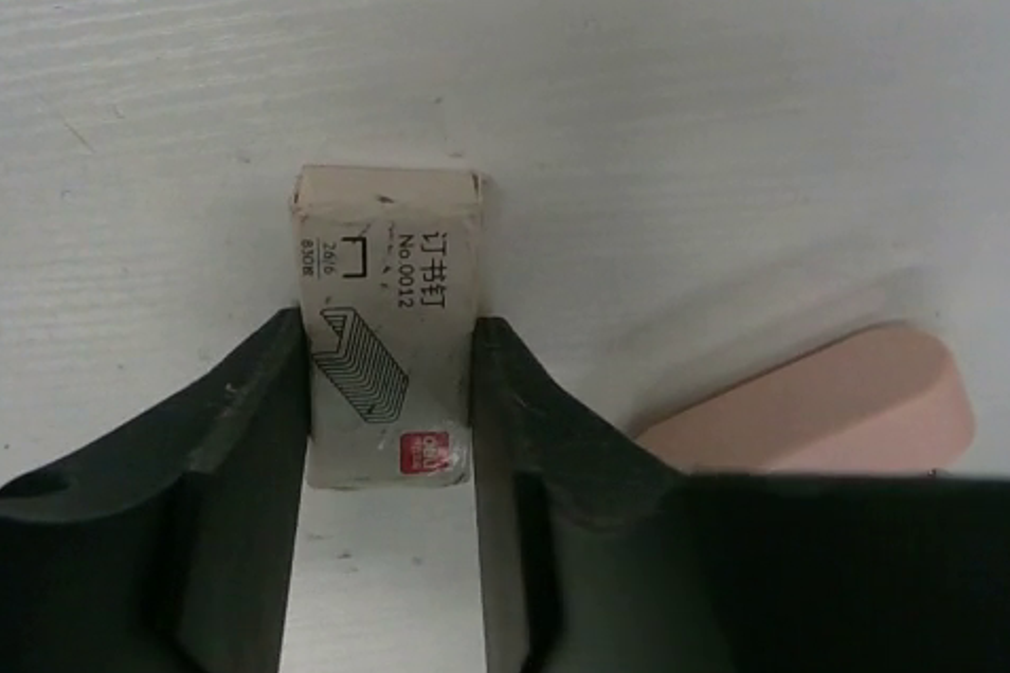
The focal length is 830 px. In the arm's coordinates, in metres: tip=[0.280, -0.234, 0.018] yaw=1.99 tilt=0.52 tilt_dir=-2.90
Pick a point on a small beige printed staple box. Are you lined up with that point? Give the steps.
Small beige printed staple box: at (384, 244)
Going straight down, the gripper lands at: (389, 329)
Gap right in the picture ~ -0.001 m
Gap up in the picture ~ 0.022 m
Picture right, in the arm's axes = (cos(yaw), sin(yaw)) = (cos(1.99), sin(1.99)) = (-0.407, 0.913)
Picture up, in the arm's axes = (-sin(yaw), cos(yaw)) = (-0.913, -0.407)
Move = gap right * picture right + gap up * picture up = -0.001 * (-0.407, 0.913) + 0.022 * (-0.913, -0.407) = (-0.020, -0.010) m
New position = tip + move = (0.280, -0.234) + (-0.020, -0.010) = (0.260, -0.244) m
Distance to move = sqrt((-0.020)**2 + (-0.010)**2) = 0.022 m
Lined up (within 0.02 m)? 0.022 >= 0.02, so no
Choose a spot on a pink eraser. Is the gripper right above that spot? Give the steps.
Pink eraser: at (820, 413)
Going straight down, the gripper lands at: (389, 329)
Gap right in the picture ~ 0.072 m
Gap up in the picture ~ -0.009 m
Picture right, in the arm's axes = (cos(yaw), sin(yaw)) = (cos(1.99), sin(1.99)) = (-0.407, 0.913)
Picture up, in the arm's axes = (-sin(yaw), cos(yaw)) = (-0.913, -0.407)
Move = gap right * picture right + gap up * picture up = 0.072 * (-0.407, 0.913) + (-0.009) * (-0.913, -0.407) = (-0.021, 0.069) m
New position = tip + move = (0.280, -0.234) + (-0.021, 0.069) = (0.259, -0.165) m
Distance to move = sqrt((-0.021)**2 + 0.069**2) = 0.072 m
Lined up (within 0.02 m)? 0.072 >= 0.02, so no
